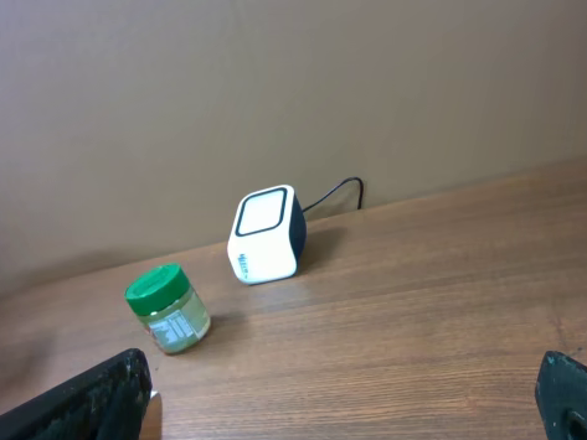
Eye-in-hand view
Prompt: After a horizontal mirror of the image, is the green-lidded jar found to the right or left of the white barcode scanner?
A. left
B. right
Response: B

Prompt: Moving sideways, through which edge could the green-lidded jar leave the frame only after the longer trip: right or left?
A. right
B. left
Response: A

Prompt: If the screen darkens row by row starting at the top, which of the white barcode scanner or the green-lidded jar goes dark first?
A. the green-lidded jar
B. the white barcode scanner
Response: B

Prompt: Which is safer from a crop that removes the top part of the photo, the white barcode scanner or the green-lidded jar?
A. the green-lidded jar
B. the white barcode scanner
Response: A

